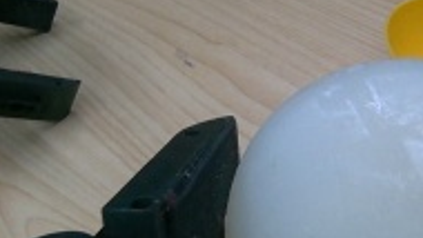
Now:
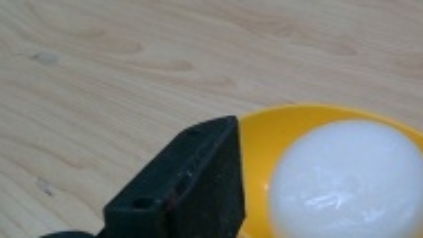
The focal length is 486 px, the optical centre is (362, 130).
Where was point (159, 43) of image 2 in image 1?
out of view
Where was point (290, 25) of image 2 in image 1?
out of view
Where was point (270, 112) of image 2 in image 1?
out of view
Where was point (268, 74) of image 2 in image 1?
out of view
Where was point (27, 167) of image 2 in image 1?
[165, 38]
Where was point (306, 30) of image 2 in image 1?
out of view
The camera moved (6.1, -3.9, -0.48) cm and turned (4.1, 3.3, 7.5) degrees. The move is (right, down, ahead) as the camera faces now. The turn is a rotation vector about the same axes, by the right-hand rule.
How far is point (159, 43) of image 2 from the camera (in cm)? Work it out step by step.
Same point in image 1: out of view, so can't triangulate
Estimated depth ≈ 34.9 cm
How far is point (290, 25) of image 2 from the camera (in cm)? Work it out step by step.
Same point in image 1: out of view, so can't triangulate
Estimated depth ≈ 35.0 cm
